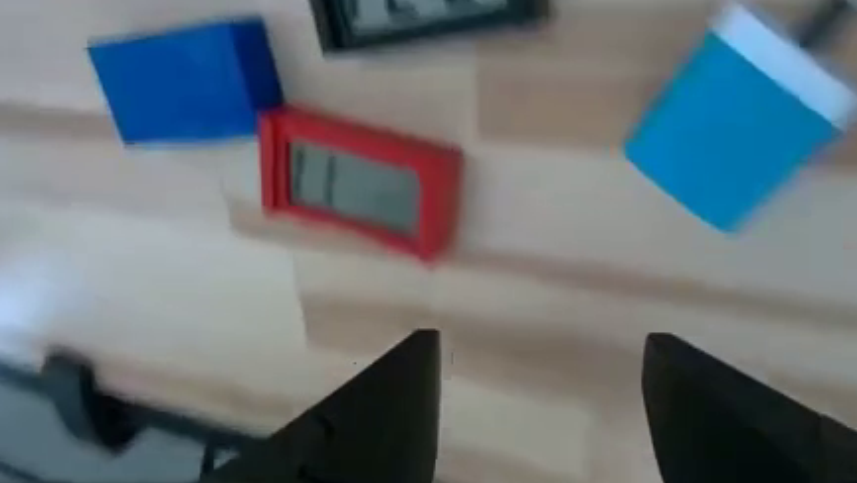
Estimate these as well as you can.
To set a block down between the red-framed display and the light-blue plug charger in the image, which side of the light-blue plug charger should it go on, right or left? Return JSON.
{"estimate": "left"}
After a horizontal flip of the image, would the red-framed display sit on the right side of the light-blue plug charger? Return JSON.
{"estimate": "yes"}
Would the red-framed display need a longer hook than the light-blue plug charger to pull it in to the camera? Return JSON.
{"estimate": "yes"}
Sorting the red-framed display and the light-blue plug charger by pixel row counted from the top, smallest first, which ends up first in the list: the light-blue plug charger or the red-framed display? Return JSON.
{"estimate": "the light-blue plug charger"}
Moving straight from the camera at a steady speed, which of the light-blue plug charger or the red-framed display would be reached later? Return JSON.
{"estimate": "the red-framed display"}
After turning the picture upside down, would the red-framed display end up nearer the top edge than the light-blue plug charger? Return JSON.
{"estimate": "yes"}
